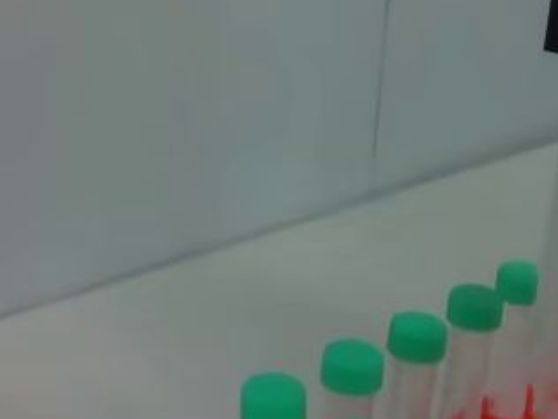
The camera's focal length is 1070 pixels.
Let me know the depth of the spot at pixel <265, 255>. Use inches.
28.8 inches

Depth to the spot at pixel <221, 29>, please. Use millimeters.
679 millimeters

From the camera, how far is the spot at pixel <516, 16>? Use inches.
36.8 inches

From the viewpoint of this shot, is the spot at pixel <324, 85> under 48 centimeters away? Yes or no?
no

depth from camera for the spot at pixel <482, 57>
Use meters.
0.915 meters

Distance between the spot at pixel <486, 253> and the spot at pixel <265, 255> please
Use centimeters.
15.8 centimeters

